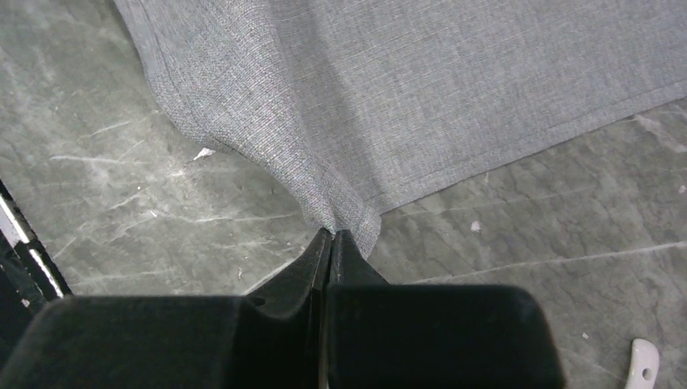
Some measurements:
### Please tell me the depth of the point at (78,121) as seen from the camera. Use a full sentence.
Measured from the camera, the point at (78,121) is 19.7 centimeters away.

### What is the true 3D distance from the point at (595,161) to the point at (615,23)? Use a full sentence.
Taking depth into account, the point at (595,161) and the point at (615,23) are 8.3 centimeters apart.

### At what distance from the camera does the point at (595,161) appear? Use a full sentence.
The depth of the point at (595,161) is 21.1 centimeters.

